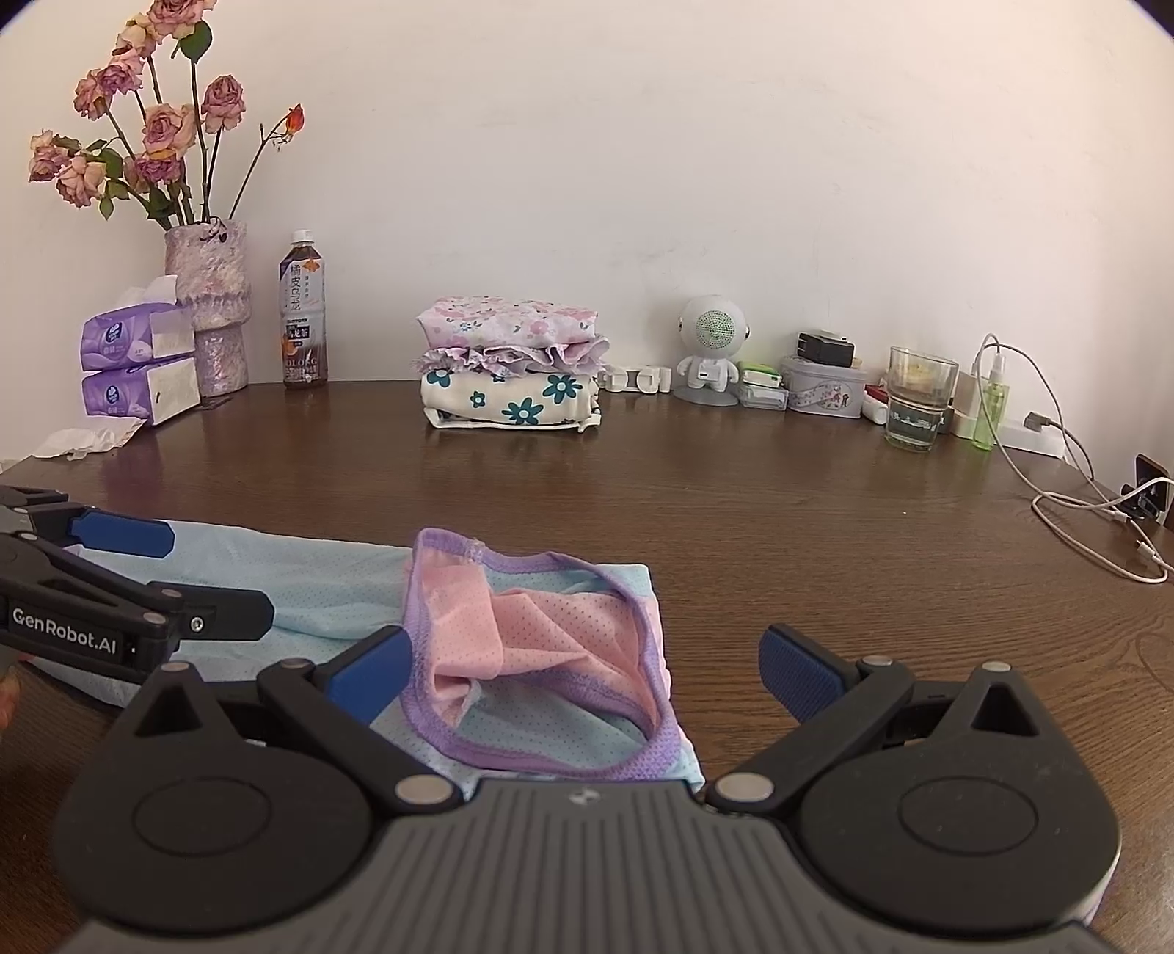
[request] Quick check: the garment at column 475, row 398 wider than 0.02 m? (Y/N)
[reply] Y.
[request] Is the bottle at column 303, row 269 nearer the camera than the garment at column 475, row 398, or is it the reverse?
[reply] Closer: the garment
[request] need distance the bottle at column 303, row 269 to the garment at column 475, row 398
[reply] The distance is about 0.338 m.
